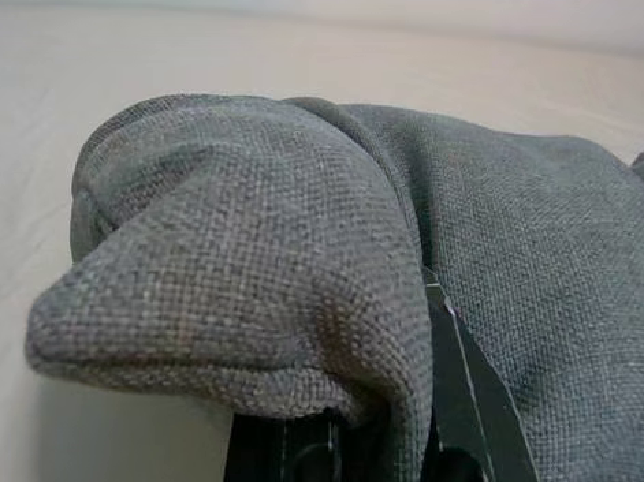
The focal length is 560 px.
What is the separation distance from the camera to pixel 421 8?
854 millimetres

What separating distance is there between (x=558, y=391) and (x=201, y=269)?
0.057m

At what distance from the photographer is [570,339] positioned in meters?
0.087

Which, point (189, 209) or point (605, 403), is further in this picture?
point (605, 403)

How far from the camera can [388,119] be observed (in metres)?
0.122

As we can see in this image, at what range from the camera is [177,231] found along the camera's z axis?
0.060 meters

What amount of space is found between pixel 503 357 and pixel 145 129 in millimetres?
66

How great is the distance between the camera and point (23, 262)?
0.380m

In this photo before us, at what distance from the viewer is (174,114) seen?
86 mm

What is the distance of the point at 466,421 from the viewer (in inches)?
2.62

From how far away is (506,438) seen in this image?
0.217 feet

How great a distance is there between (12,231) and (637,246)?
0.409 metres

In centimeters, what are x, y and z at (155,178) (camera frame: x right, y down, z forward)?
(-2.2, -0.8, 7.1)

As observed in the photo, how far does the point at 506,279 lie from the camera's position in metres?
0.095

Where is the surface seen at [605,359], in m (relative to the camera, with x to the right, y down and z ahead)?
(0.043, 0.018, 0.085)

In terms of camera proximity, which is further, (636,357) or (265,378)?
(636,357)

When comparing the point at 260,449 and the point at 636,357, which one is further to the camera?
the point at 636,357

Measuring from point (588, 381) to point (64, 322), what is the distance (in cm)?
7.1

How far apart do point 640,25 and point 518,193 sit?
1042mm

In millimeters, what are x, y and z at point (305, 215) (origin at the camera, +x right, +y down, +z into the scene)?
(-2, -3, 64)

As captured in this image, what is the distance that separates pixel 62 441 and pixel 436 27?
0.803 meters
